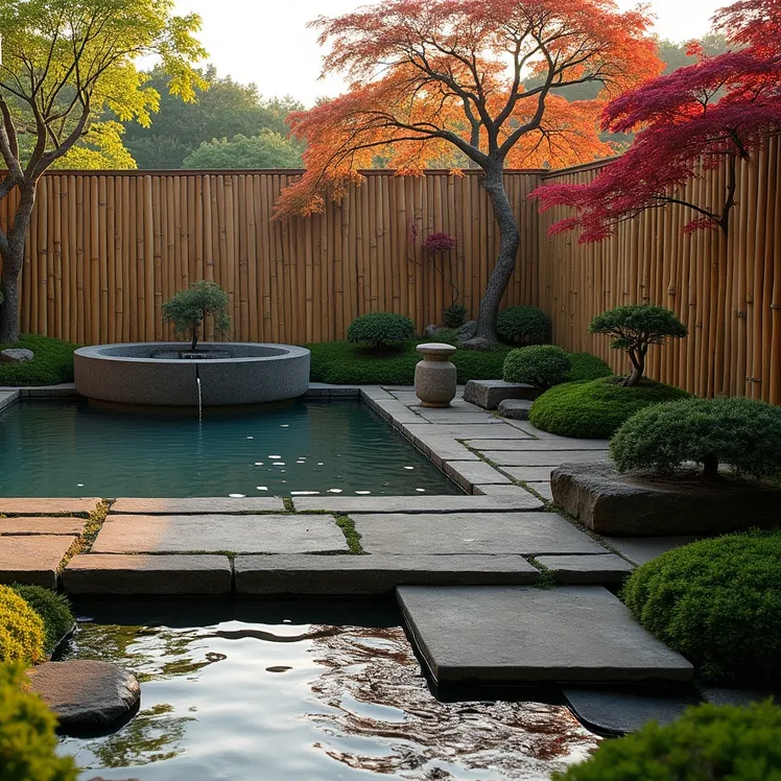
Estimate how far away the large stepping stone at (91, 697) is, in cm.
297.9
